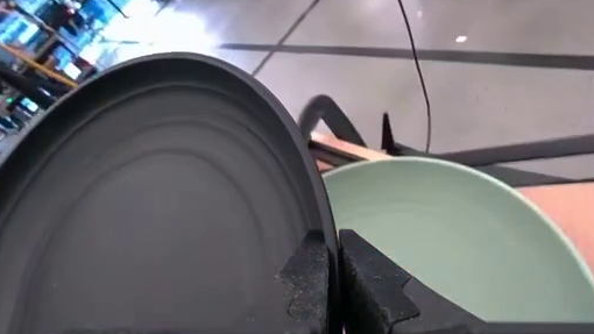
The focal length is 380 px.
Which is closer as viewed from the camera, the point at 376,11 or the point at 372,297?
the point at 372,297

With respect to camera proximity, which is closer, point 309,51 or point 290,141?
point 290,141

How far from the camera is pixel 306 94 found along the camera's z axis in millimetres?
2286

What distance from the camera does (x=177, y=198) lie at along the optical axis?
0.506 ft

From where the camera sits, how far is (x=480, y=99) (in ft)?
5.048

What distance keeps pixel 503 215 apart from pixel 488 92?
1.568 m

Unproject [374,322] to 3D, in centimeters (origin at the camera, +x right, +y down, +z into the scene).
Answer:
(1.4, 2.9, 6.8)

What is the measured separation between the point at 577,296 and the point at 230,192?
132mm

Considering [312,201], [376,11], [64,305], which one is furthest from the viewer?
[376,11]

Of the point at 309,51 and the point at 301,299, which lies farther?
the point at 309,51

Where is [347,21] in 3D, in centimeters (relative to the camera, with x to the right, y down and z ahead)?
(34.0, -96.9, 254.5)

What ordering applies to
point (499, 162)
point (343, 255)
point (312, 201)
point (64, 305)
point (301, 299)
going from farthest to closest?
point (499, 162)
point (64, 305)
point (312, 201)
point (343, 255)
point (301, 299)

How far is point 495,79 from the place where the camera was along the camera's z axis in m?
1.555

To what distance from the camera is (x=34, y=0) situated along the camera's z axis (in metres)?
4.014

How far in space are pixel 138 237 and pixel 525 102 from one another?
62.11 inches

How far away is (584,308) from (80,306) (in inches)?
7.49

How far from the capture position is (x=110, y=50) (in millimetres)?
4868

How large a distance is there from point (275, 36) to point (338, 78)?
41.44 inches

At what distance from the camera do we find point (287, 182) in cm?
13.1

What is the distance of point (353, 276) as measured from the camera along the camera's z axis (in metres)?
0.081

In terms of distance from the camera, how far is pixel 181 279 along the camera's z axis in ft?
0.463

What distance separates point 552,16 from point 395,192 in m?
1.826

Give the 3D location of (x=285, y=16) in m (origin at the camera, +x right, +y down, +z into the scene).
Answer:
(-0.088, -1.225, 3.123)
